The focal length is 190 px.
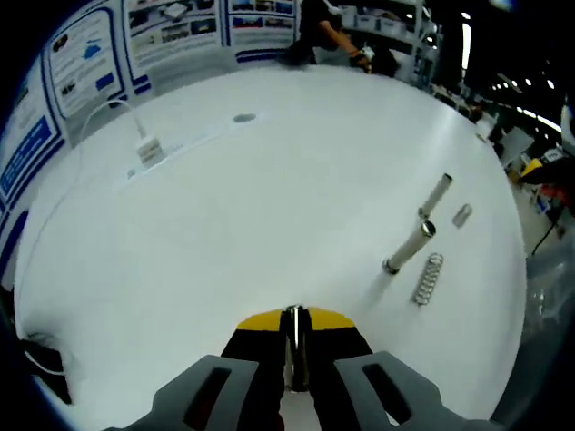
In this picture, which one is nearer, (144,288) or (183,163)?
(144,288)

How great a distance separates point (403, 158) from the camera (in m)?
0.256

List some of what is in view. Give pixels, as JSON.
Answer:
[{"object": "pin", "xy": [294, 354]}]

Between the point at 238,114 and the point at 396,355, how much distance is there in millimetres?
408

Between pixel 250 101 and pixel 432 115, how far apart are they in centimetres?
65.9

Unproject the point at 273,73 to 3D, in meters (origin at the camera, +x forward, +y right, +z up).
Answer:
(0.636, -0.058, 0.582)

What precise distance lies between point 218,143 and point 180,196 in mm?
107

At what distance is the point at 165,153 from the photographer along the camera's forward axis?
23.9cm

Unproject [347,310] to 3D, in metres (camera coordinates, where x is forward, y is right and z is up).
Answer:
(0.122, 0.043, -0.069)

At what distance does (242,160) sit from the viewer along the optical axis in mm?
224

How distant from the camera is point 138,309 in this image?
0.347ft

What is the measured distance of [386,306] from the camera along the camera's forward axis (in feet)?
0.405

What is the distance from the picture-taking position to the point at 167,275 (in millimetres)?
129

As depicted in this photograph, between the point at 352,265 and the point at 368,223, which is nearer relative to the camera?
the point at 352,265

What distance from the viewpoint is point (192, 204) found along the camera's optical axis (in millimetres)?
177

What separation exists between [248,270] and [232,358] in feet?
0.274

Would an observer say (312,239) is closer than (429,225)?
No

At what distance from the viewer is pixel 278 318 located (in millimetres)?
88
